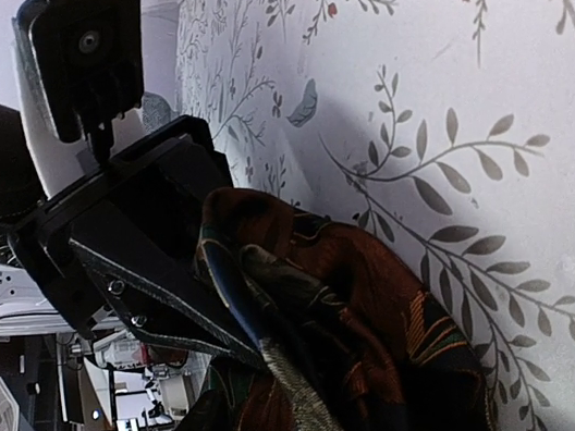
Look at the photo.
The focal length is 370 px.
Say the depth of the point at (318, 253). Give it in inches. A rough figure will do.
4

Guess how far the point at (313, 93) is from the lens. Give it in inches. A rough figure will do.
5

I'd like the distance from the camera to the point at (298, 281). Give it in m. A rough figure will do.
0.10

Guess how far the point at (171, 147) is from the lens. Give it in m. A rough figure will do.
0.14

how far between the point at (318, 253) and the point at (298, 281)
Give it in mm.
11

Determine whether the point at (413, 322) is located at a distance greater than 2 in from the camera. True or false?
True

